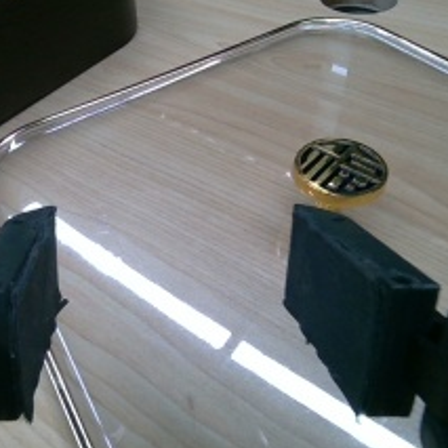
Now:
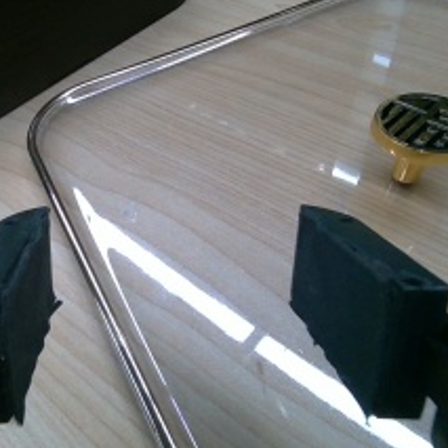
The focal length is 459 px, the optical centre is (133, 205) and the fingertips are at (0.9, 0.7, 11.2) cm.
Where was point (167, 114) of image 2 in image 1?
[110, 153]
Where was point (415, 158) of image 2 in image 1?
[329, 201]
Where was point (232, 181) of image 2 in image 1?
[170, 220]
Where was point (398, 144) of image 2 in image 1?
[314, 187]
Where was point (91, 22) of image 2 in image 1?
[39, 63]
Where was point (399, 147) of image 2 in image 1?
[315, 190]
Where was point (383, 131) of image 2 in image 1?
[301, 175]
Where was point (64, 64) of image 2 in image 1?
[13, 103]
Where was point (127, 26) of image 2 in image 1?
[76, 64]
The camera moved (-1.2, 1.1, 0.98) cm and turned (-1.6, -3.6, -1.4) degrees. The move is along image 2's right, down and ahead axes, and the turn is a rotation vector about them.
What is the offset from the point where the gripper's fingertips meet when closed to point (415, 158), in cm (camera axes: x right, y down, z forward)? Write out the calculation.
Same point in image 1: (329, 201)
Lens distortion: small
Without the rotation = (329, 201) rotated by (1.6, 3.6, 1.4) degrees = (364, 193)
Disparity in x = 364 − 415 = -51 px
Pixels from centre = 364 − 133 = 231 px
Depth = (focal length × move right − pixels from centre × move ahead) / disparity = (459 × (-1.2) − 231 × 0.98) / (-51) = (-550.8 − 226.38) / (-51) = -777.18 / (-51) = 15.2 cm
Right of the camera = (x − centre x) × depth / focal length = (415 − 133) × 15.2 / 459 = 9.3 cm
Down from the camera = (y − centre y) × depth / focal length = (158 − 205) × 15.2 / 459 = -1.6 cm
Offset = (right, down, depth) − fingertips = (9.3, -1.6, 15.2) − (0.9, 0.7, 11.2) = (8.4, -2.3, 4.0) cm
Between the fingers? no
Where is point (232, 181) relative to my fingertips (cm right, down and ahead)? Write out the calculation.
Same point in image 1: (170, 220)
Lens distortion: small
Without the rotation = (170, 220) rotated by (1.6, 3.6, 1.4) degrees = (199, 208)
Disparity in x = 199 − 232 = -33 px
Pixels from centre = 199 − 133 = 66 px
Depth = (focal length × move right − pixels from centre × move ahead) / disparity = (459 × (-1.2) − 66 × 0.98) / (-33) = (-550.8 − 64.68) / (-33) = -615.48 / (-33) = 18.7 cm
Right of the camera = (x − centre x) × depth / focal length = (232 − 133) × 18.7 / 459 = 4.0 cm
Down from the camera = (y − centre y) × depth / focal length = (181 − 205) × 18.7 / 459 = -1.0 cm
Offset = (right, down, depth) − fingertips = (4.0, -1.0, 18.7) − (0.9, 0.7, 11.2) = (3.1, -1.7, 7.5) cm
Between the fingers? no
